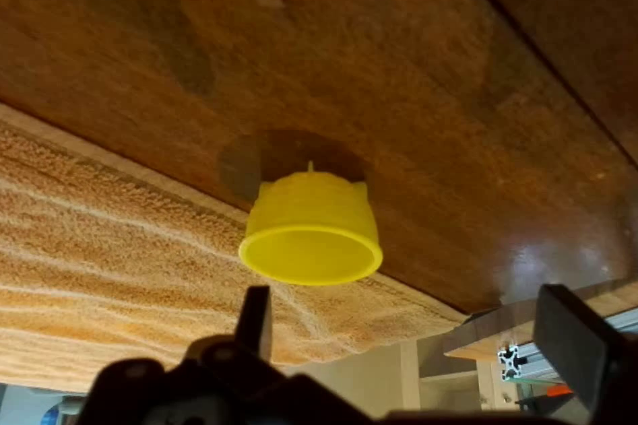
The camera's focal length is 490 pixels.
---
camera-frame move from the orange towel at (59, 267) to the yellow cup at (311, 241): 15.2 cm to the right, 1.6 cm up and 7.6 cm back
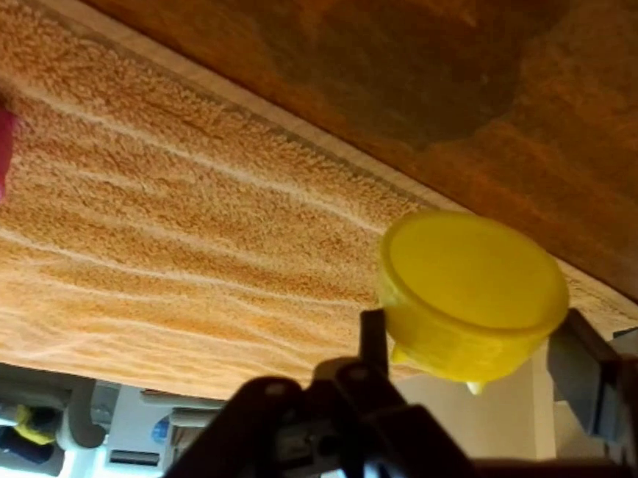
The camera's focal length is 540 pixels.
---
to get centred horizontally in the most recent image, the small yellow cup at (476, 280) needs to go left.
